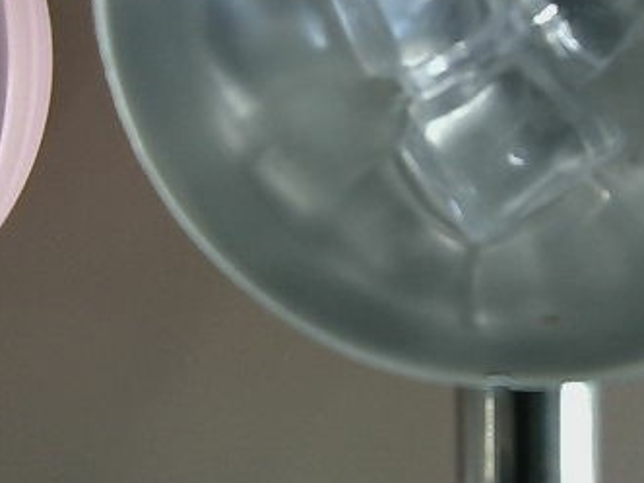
- viewer distance to the point at (355,78): 16.5cm
- viewer distance to the point at (534,288): 15.1cm
- viewer distance to the point at (621,152): 16.2cm
- viewer distance to the point at (113,167): 32.7cm
- viewer distance to the point at (171,251): 32.9cm
